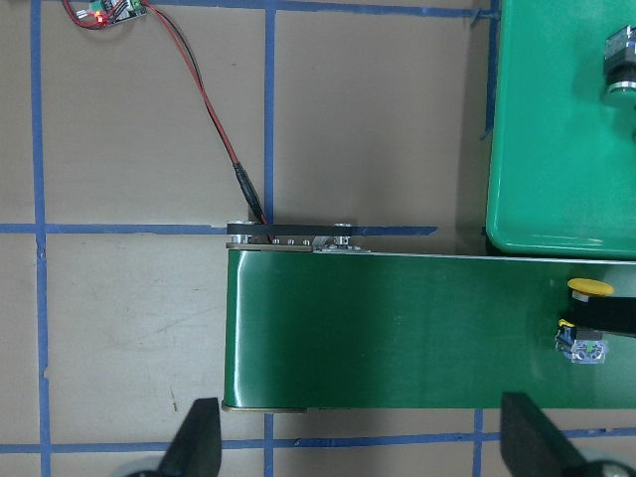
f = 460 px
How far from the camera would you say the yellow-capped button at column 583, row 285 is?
0.45 meters.
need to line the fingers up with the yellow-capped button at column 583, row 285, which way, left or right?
Right.
